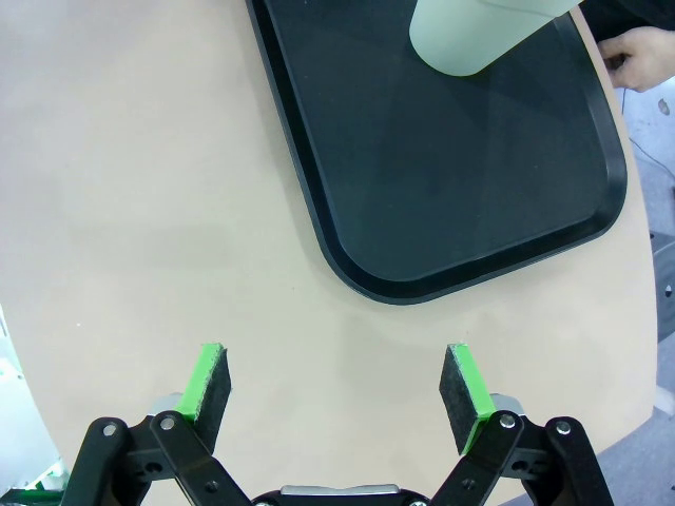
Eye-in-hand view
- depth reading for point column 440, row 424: 27.8 centimeters.
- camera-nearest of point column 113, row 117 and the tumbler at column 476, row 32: The tumbler at column 476, row 32.
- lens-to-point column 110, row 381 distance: 26.8 centimeters.
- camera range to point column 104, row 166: 25.4 centimeters.
